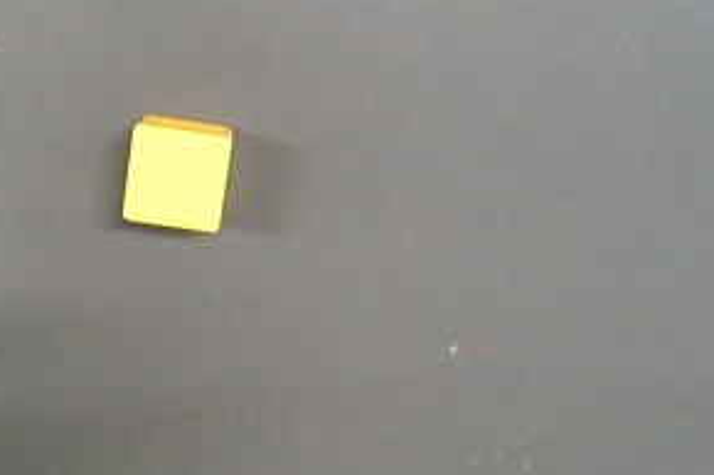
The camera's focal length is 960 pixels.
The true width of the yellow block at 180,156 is 0.050 m.
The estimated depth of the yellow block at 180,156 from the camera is 0.484 m.
